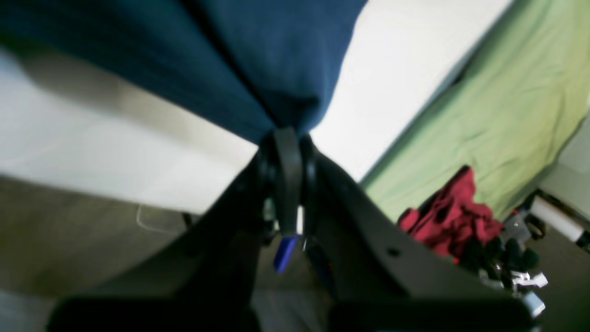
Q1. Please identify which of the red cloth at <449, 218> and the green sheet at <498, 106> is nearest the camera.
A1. green sheet

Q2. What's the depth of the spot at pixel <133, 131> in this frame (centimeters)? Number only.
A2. 13.2

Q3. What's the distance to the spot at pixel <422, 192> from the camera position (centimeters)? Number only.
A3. 39.0

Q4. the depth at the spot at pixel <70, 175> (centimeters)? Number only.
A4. 12.8

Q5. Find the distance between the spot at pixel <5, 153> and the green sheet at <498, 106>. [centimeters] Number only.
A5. 49.1

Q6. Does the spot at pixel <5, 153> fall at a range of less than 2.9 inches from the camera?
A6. No.

